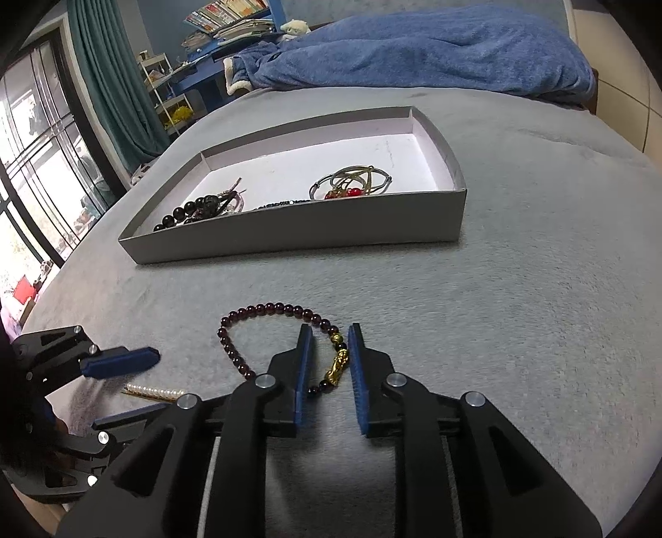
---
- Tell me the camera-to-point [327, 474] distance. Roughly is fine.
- 78 mm
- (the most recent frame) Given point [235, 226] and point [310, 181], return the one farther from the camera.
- Point [310, 181]
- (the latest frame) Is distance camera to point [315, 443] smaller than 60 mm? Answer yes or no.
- No
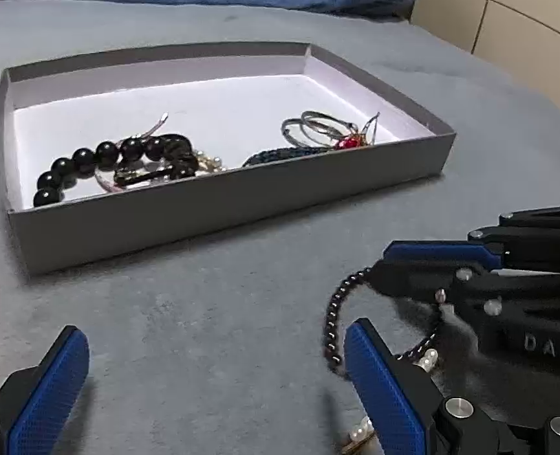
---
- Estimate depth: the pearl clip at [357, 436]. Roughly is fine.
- 122 mm
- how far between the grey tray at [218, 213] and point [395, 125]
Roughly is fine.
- 208 mm
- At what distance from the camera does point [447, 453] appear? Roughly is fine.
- 68 mm
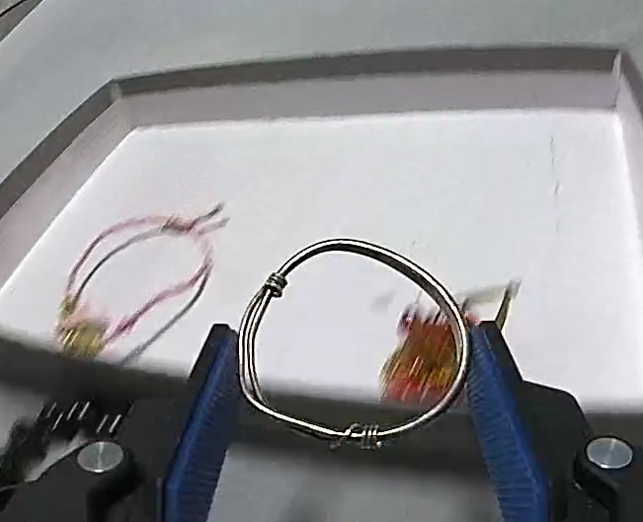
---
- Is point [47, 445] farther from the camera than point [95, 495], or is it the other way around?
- Point [47, 445]
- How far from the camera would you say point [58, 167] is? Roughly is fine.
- 311 mm
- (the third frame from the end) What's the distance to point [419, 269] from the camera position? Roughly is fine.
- 137 mm
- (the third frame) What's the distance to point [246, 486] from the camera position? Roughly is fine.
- 178 mm
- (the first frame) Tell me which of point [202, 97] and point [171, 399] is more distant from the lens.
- Point [202, 97]
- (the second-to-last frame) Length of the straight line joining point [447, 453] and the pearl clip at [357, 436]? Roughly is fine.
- 61 mm
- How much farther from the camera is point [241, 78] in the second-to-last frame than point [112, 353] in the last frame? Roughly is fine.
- 127 mm
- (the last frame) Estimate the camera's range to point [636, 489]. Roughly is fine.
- 67 mm
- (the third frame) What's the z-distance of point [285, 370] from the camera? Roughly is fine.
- 206 mm
